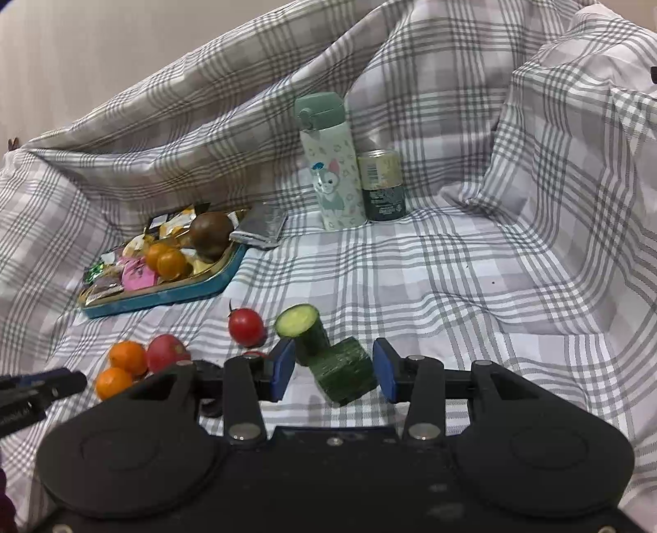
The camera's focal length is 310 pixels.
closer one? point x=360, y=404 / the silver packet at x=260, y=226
point x=360, y=404
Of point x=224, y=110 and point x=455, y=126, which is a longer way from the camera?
point x=224, y=110
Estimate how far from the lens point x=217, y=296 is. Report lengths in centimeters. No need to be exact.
35
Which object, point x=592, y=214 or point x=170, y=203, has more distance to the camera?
point x=170, y=203
